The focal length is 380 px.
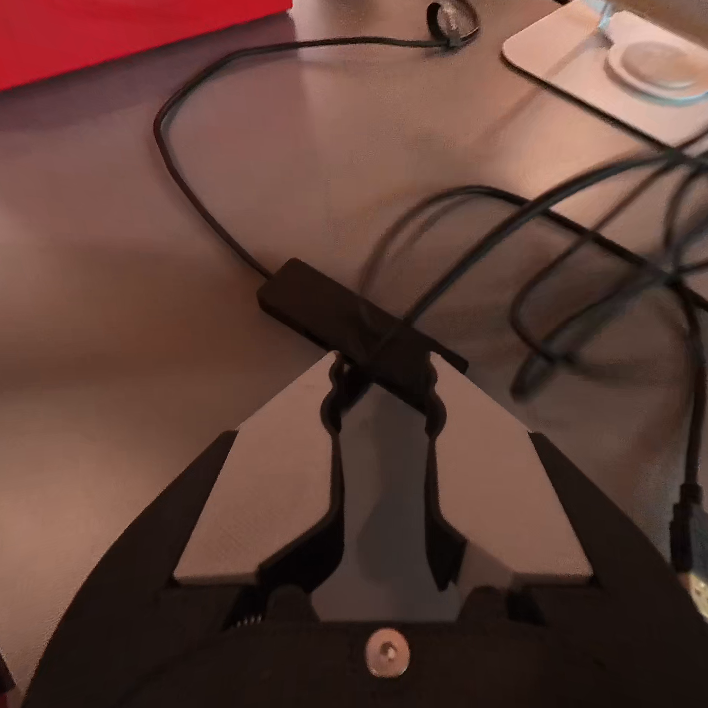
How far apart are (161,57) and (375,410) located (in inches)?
12.66

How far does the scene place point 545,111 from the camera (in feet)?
0.987

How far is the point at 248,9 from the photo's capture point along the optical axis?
340mm

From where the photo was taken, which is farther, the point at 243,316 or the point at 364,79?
the point at 364,79

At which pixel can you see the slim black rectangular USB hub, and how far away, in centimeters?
[354,325], 18.8 centimeters

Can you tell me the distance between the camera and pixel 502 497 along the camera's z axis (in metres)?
0.072

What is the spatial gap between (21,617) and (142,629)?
12.9 centimetres

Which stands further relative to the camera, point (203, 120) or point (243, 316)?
point (203, 120)

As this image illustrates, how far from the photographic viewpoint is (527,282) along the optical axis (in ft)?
0.703

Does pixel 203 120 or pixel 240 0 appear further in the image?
pixel 240 0

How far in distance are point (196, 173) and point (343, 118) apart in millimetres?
110

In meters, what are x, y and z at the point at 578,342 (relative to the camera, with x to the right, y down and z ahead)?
(0.120, -0.005, 0.194)

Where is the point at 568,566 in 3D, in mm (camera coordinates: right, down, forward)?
(36, 36, 58)

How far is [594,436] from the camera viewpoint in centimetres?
16.8

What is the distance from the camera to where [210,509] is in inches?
2.90

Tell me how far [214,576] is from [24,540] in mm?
138

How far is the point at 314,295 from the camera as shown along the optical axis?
0.196m

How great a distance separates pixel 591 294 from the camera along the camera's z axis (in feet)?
0.691
